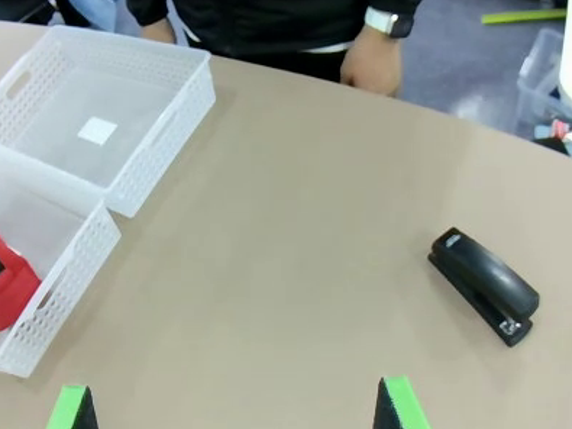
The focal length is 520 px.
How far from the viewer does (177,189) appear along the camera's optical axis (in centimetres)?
59.4

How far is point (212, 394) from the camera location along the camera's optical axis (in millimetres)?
466

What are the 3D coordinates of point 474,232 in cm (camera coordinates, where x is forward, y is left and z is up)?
(51.1, -19.1, -1.6)

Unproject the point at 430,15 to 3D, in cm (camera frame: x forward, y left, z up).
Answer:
(205.1, -61.7, 83.1)

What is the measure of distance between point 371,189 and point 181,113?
9.04 inches

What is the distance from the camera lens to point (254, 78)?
2.180ft

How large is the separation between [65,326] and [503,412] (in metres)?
0.45

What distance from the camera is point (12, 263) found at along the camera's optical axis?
48.7 cm

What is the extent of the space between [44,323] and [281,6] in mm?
510

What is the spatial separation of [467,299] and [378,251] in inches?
3.92

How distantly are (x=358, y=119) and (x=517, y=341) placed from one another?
304mm

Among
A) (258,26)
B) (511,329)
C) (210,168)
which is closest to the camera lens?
(511,329)

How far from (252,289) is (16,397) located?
0.925 ft

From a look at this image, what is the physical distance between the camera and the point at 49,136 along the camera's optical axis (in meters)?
0.67

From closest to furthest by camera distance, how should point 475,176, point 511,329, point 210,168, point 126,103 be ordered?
point 511,329 → point 475,176 → point 210,168 → point 126,103

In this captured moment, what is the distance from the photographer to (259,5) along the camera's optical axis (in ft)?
2.28

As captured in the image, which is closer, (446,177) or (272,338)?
(272,338)

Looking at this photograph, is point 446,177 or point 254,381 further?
point 446,177

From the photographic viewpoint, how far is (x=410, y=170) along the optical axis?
22.02 inches

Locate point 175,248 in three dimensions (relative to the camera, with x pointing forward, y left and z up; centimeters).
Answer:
(55.4, 11.7, -3.6)

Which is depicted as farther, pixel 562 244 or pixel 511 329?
pixel 562 244

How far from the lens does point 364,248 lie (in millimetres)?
521

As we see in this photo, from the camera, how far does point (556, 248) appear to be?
0.49 metres
